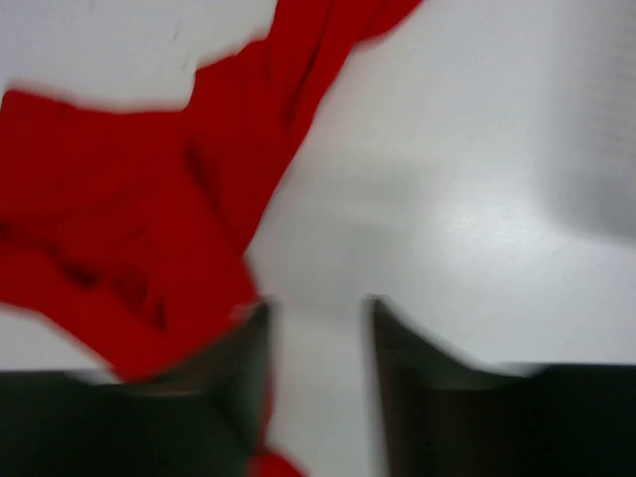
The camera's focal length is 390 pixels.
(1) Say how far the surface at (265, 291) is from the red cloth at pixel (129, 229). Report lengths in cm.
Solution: About 14.3cm
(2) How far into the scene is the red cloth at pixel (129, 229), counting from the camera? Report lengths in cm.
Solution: About 36.3cm
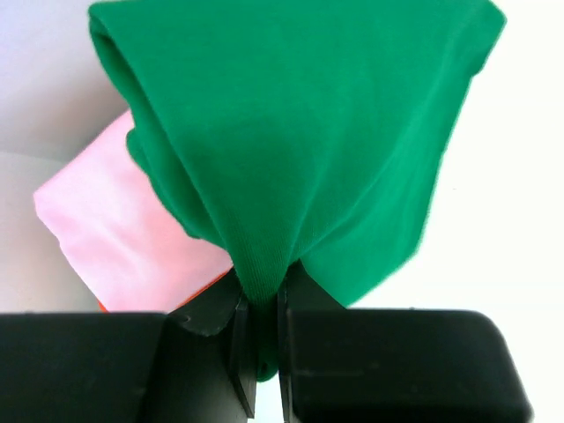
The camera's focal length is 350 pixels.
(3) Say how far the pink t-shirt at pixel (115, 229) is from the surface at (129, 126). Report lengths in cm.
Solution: About 10.8cm
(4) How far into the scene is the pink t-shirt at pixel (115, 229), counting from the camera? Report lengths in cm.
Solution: About 36.2cm
